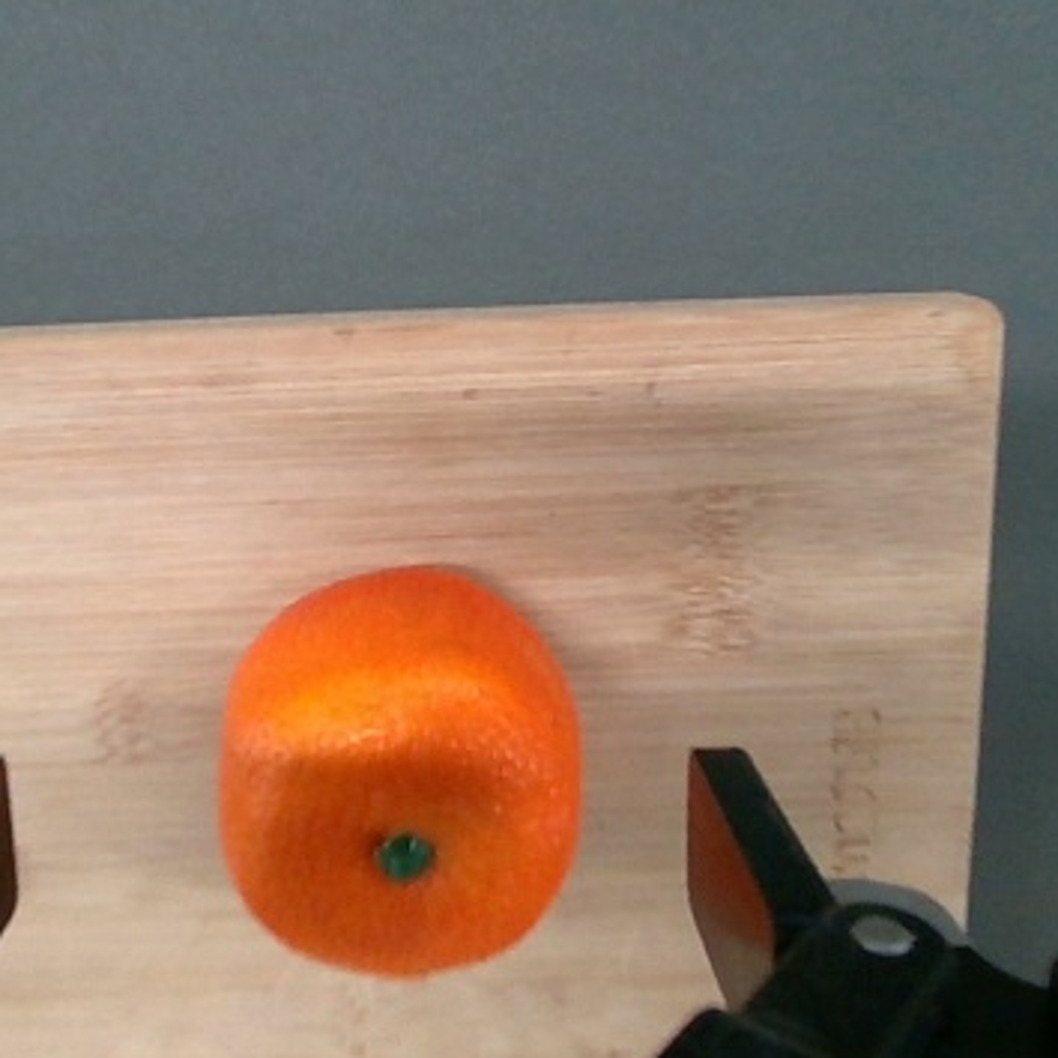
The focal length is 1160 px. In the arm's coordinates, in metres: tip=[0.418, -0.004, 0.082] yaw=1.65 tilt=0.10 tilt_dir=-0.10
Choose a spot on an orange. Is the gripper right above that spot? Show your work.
Orange: at (401, 772)
Spot straight below the gripper: (366, 746)
Error right in the picture ~ 0.006 m
Error up in the picture ~ -0.004 m
Picture right, in the arm's axes = (cos(yaw), sin(yaw)) = (cos(1.65), sin(1.65)) = (-0.079, 0.997)
Picture up, in the arm's axes = (-sin(yaw), cos(yaw)) = (-0.997, -0.079)
Move = error right * picture right + error up * picture up = 0.006 * (-0.079, 0.997) + (-0.004) * (-0.997, -0.079) = (0.004, 0.006) m
Target = tip + move = (0.418, -0.004) + (0.004, 0.006) = (0.422, 0.002) m
Distance to move = sqrt(0.004**2 + 0.006**2) = 0.007 m
Lined up (within 0.02 m)? 0.007 < 0.02, so yes
